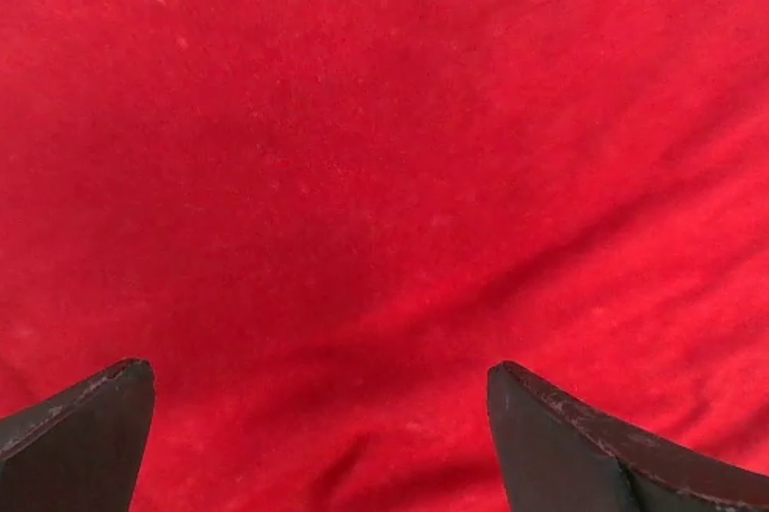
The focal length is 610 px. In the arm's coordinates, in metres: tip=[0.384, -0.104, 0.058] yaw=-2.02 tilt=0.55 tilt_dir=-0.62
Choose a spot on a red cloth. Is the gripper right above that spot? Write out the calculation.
Red cloth: at (327, 169)
Going straight down, the gripper lands at: (310, 305)
Error right in the picture ≈ 0.005 m
Error up in the picture ≈ 0.042 m
Picture right, in the arm's axes = (cos(yaw), sin(yaw)) = (cos(-2.02), sin(-2.02)) = (-0.434, -0.901)
Picture up, in the arm's axes = (-sin(yaw), cos(yaw)) = (0.901, -0.434)
Move = error right × picture right + error up × picture up = 0.005 × (-0.434, -0.901) + 0.042 × (0.901, -0.434) = (0.036, -0.023) m
New position = tip + move = (0.384, -0.104) + (0.036, -0.023) = (0.420, -0.127) m
Distance to move = √(0.036² + (-0.023)²) = 0.043 m
Lined up (within 0.02 m)? 0.043 ≥ 0.02, so no
